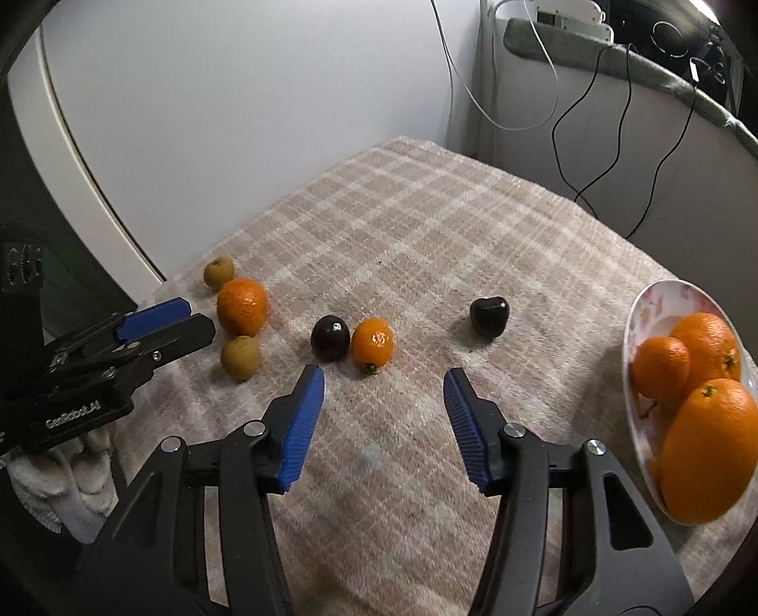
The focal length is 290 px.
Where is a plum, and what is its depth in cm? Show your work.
Location: (331, 337)
Opposite edges: (330, 314), (330, 362)
Apparent size = 362 - 314 = 48 px
Real size: about 2.9 cm
Depth = focal length * real size / apparent size = 290 * 2.9 / 48 = 17.5 cm
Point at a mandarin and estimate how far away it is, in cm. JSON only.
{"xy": [372, 341], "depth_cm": 16.0}
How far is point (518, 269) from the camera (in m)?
0.20
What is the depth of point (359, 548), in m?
0.10
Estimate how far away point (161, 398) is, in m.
0.16
